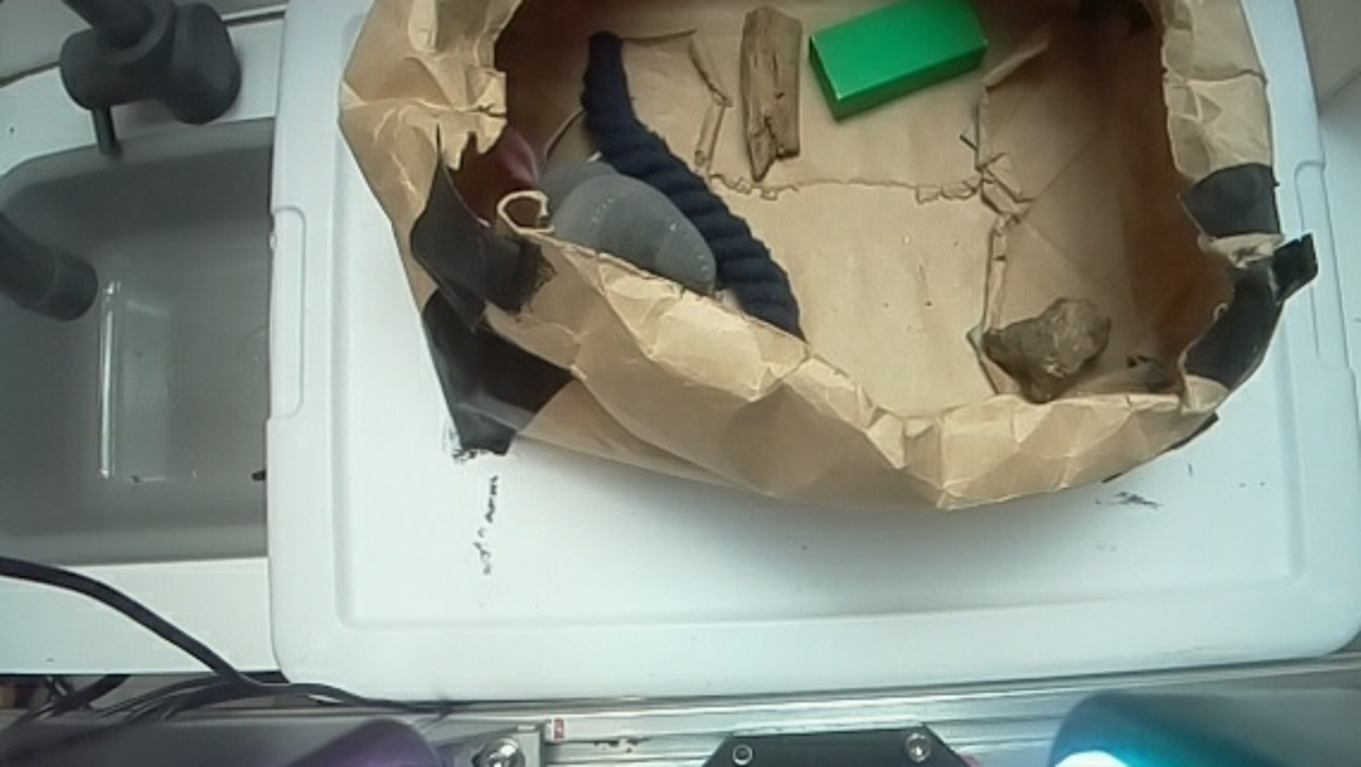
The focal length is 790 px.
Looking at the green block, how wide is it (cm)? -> roughly 3.4 centimetres
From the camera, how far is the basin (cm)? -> roughly 30.6 centimetres
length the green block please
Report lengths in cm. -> roughly 6.6 centimetres
